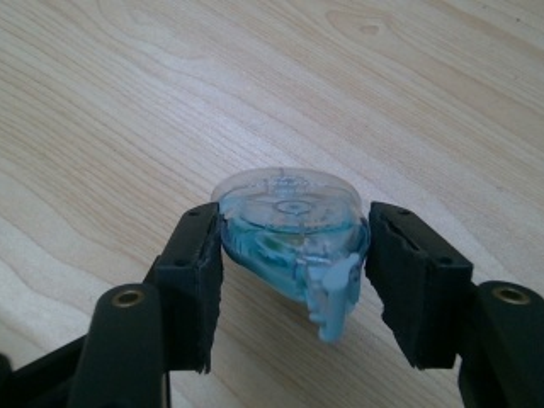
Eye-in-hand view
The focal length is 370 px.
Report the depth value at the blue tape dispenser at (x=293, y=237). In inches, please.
3.4 in

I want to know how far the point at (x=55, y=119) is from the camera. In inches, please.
6.6 in

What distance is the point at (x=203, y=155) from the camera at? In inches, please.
6.4 in

